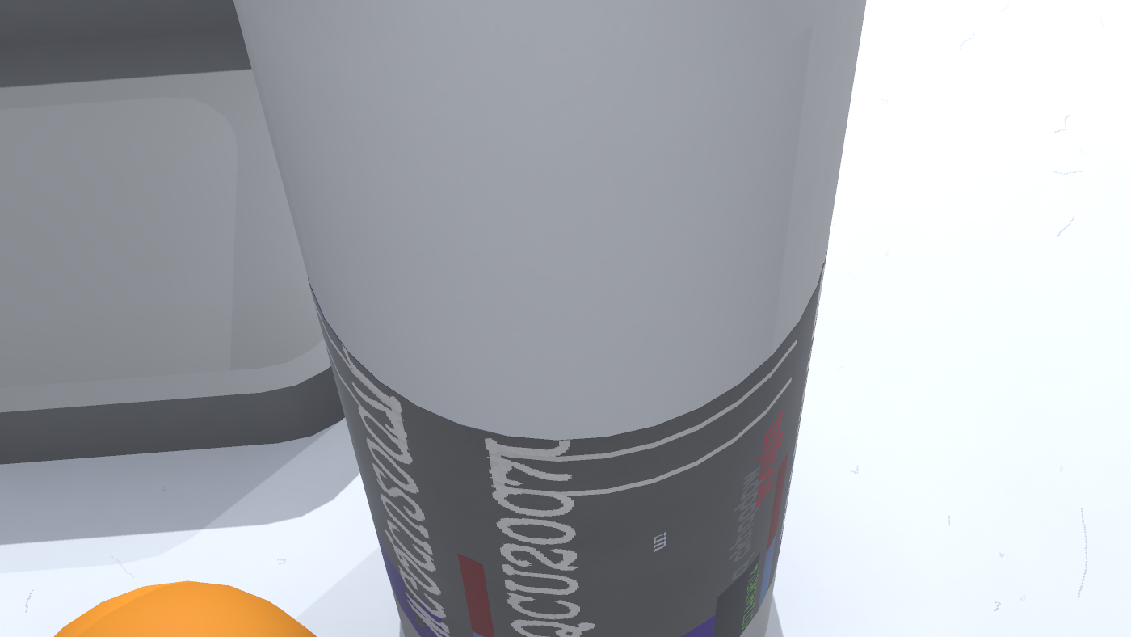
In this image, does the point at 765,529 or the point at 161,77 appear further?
the point at 161,77

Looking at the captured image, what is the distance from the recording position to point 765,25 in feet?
0.712

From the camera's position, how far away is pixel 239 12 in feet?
0.782

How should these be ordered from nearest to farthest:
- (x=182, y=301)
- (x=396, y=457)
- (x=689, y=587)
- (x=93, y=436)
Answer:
1. (x=396, y=457)
2. (x=689, y=587)
3. (x=93, y=436)
4. (x=182, y=301)

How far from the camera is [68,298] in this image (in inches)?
18.91

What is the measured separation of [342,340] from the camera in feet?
0.948

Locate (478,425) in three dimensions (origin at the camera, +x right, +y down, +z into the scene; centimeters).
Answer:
(-1.3, 1.7, 28.0)

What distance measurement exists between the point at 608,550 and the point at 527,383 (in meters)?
0.058

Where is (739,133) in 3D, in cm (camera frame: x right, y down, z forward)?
(2.2, -2.3, 22.8)

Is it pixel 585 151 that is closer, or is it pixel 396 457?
pixel 585 151

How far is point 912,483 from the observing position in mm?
447

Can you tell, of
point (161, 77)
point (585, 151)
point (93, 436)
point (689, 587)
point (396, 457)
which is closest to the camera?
point (585, 151)

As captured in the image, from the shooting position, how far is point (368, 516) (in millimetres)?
447

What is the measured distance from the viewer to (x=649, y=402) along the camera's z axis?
0.274 m

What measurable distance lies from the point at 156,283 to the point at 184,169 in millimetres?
38

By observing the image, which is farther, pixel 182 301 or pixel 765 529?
pixel 182 301

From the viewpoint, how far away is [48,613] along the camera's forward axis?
0.435 meters

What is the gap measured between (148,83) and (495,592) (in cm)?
24.4

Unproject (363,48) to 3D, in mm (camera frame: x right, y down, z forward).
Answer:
(-24, -32, 216)

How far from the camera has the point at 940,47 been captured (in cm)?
52.2

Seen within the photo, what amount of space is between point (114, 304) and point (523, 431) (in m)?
0.231

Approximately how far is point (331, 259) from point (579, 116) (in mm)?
64

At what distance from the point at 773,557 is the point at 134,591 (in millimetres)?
132
